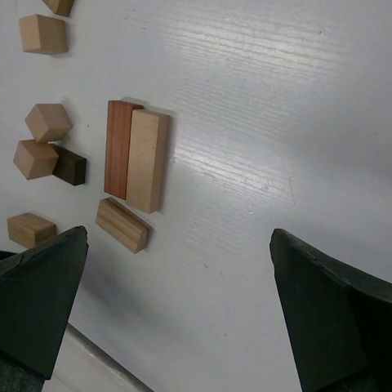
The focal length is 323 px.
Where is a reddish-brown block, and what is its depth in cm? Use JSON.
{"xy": [118, 147], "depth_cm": 29.4}
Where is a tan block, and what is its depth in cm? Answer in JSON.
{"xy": [148, 159], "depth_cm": 27.9}
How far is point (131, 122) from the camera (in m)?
0.28
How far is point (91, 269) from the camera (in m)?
0.39
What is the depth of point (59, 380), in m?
0.49
